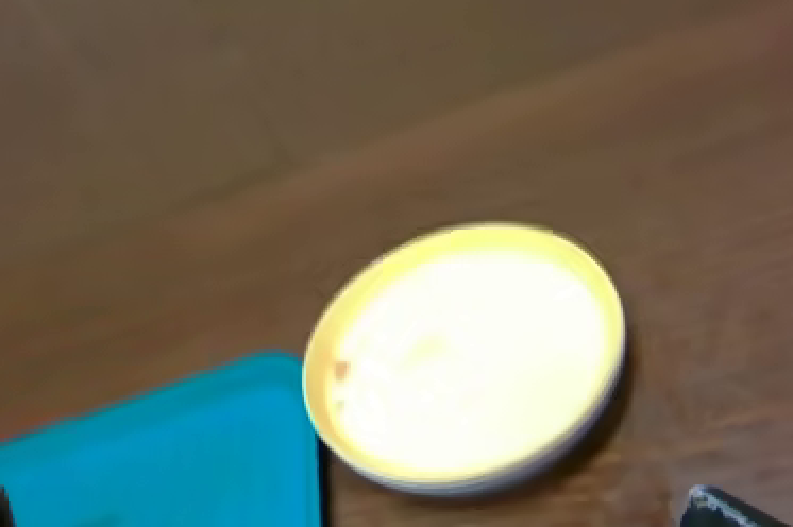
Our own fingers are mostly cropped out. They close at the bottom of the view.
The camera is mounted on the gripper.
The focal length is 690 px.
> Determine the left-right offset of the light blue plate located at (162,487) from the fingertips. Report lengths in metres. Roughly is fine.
left: 0.12
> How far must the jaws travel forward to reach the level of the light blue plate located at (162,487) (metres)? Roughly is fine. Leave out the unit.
0.27
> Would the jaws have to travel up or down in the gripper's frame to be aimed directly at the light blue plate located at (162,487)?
down
